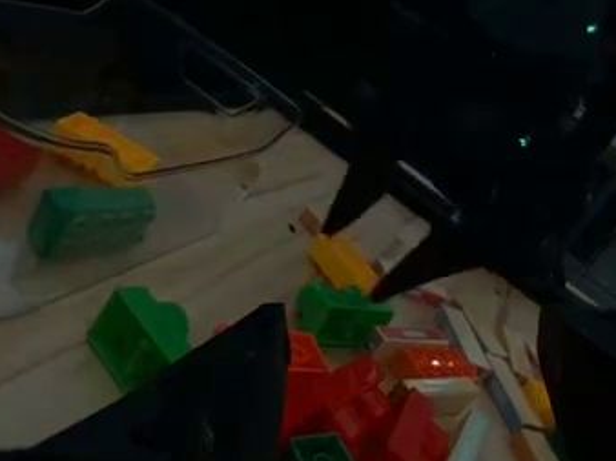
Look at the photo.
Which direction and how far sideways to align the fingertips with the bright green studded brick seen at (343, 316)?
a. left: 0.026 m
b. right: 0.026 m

a

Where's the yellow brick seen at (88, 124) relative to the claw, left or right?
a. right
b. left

b

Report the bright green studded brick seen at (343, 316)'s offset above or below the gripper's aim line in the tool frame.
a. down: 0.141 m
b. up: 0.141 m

a

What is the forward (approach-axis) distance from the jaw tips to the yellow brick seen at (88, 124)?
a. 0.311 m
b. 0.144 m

a

